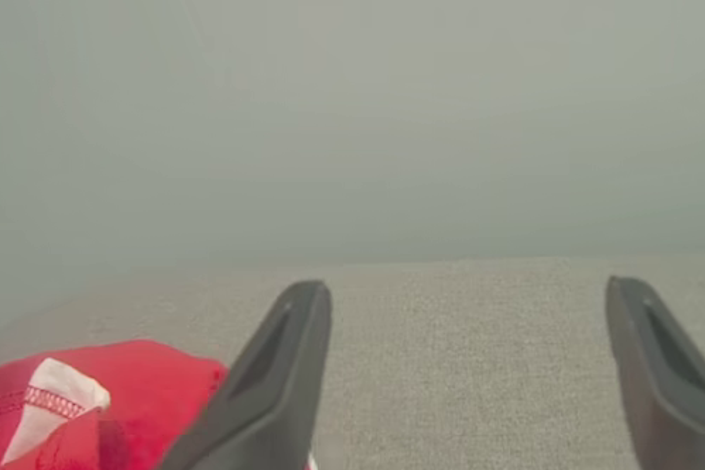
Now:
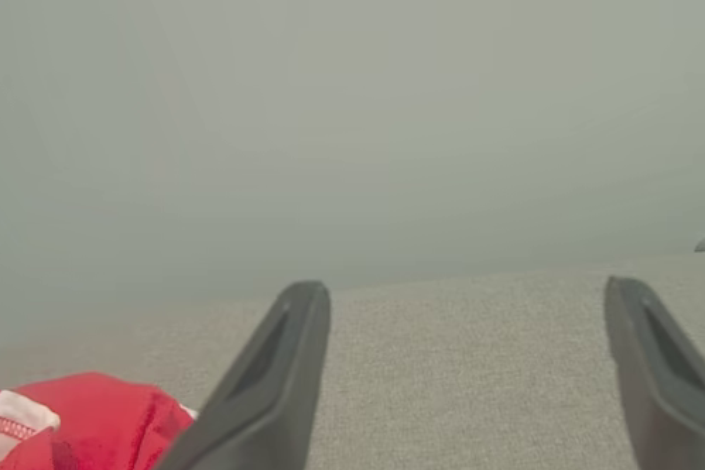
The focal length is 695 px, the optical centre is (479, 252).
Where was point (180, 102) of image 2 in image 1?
[252, 47]
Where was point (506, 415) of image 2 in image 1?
[618, 427]
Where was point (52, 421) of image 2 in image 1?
[102, 398]
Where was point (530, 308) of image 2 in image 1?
hidden
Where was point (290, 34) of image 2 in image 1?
out of view
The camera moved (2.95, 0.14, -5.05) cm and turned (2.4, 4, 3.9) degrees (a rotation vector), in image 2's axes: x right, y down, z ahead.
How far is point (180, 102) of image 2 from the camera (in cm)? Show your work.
Match in image 1: (252, 47)
Lens distortion: small
With the camera's turn undone = (252, 47) rotated by (-2.4, -4, -3.9) degrees = (187, 91)
Shift in y = 91 - 102 = -11 px
Pixels from centre = 91 - 252 = -161 px
Depth = (focal length · move down - pixels from centre · move ahead) / shift = (695 · 0.14 - (-161) · (-5.05)) / (-11) = (97.3 - 813.05) / (-11) = -715.75 / (-11) = 65.1 cm
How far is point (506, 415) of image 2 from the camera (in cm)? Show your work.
Match in image 1: (618, 427)
Lens distortion: small
With the camera's turn undone = (618, 427) rotated by (-2.4, -4, -3.9) degrees = (582, 448)
Shift in x = 582 - 506 = 76 px
Pixels from centre = 582 - 479 = 103 px
Depth = (focal length · move right - pixels from centre · move ahead) / shift = (695 · 2.95 - 103 · (-5.05)) / 76 = (2050.25 - (-520.15)) / 76 = 2570.4 / 76 = 33.8 cm
